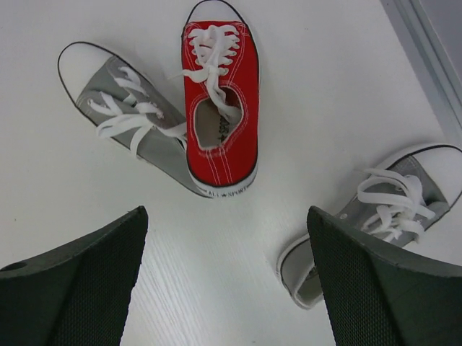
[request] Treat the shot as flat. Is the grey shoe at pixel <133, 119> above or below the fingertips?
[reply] above
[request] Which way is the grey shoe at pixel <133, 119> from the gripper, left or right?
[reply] left
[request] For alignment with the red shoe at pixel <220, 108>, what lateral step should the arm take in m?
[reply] left: 0.005
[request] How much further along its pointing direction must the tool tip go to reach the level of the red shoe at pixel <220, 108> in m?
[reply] 0.118
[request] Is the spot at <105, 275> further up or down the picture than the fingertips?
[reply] down
